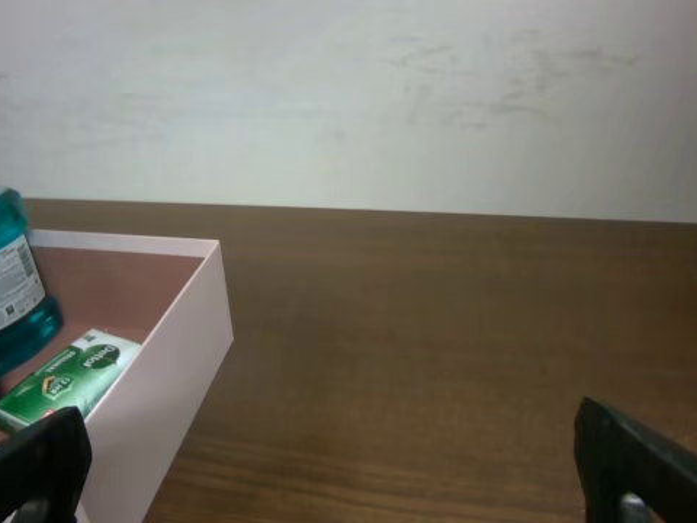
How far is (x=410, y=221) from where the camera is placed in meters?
0.591

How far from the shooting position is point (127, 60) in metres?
0.558

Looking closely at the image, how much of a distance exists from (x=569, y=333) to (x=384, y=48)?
355 mm

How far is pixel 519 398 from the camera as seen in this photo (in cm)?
33.7

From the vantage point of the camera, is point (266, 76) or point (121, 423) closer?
point (121, 423)

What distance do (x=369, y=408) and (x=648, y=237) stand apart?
42.1 centimetres

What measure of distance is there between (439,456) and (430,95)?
1.333 ft

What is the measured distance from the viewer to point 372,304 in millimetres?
434

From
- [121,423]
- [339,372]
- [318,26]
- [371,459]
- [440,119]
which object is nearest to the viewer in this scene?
[121,423]

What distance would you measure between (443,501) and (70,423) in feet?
0.772

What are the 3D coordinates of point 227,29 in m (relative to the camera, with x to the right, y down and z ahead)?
(-0.141, -0.269, 0.534)

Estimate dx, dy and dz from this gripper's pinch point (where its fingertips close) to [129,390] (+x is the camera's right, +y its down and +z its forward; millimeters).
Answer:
(-100, 29, 129)

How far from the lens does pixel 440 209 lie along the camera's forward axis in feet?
2.018

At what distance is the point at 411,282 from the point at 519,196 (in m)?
0.220

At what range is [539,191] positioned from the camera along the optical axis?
59.1 cm

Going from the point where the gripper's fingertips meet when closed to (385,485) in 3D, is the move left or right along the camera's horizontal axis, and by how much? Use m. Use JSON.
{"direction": "right", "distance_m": 0.028}

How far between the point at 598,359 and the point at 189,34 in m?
0.538

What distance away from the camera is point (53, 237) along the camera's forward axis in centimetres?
36.1

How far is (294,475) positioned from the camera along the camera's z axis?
27.8 cm

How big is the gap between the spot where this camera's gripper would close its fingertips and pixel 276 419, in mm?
235

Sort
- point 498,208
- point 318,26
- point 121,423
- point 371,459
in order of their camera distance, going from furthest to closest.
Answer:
point 498,208
point 318,26
point 371,459
point 121,423

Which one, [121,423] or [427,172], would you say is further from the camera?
[427,172]

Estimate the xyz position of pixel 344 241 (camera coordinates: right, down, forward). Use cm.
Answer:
(-0.5, -2.2, 54.3)

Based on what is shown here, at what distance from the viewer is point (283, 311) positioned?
423mm

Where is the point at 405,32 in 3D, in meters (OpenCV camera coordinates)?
(0.062, -0.252, 0.522)

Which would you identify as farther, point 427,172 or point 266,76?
point 427,172

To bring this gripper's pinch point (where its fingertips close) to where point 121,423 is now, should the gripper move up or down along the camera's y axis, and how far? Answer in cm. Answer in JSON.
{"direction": "down", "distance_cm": 4.3}
